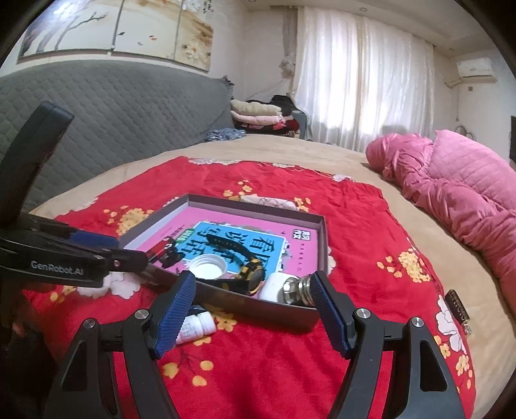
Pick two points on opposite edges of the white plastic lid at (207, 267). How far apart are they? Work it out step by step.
Real size ≈ 5.2 cm
Edges: (187, 267), (226, 267)
Size in the image = 226 - 187 = 39 px
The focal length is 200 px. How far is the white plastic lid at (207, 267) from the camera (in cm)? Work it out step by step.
Depth = focal length · real size / size in the image = 200 · 5.2 / 39 = 26.7 cm
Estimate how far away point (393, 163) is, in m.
0.71
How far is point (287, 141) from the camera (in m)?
1.52
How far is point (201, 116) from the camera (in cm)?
130.8
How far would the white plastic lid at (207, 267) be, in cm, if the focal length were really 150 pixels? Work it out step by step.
Depth = focal length · real size / size in the image = 150 · 5.2 / 39 = 20.0 cm
